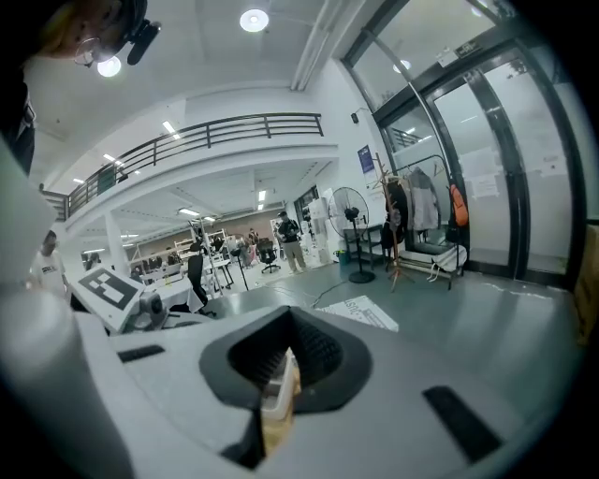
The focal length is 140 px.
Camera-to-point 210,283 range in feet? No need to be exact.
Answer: roughly 9 ft
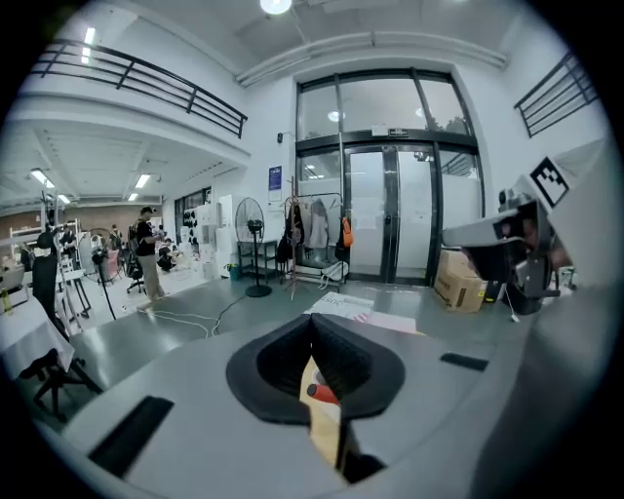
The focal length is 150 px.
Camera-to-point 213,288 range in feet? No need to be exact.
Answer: roughly 7 ft
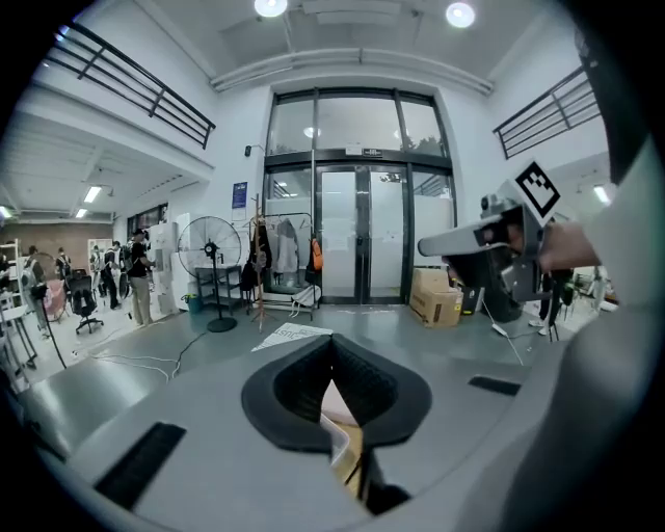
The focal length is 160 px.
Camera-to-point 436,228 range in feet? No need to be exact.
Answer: roughly 8 ft
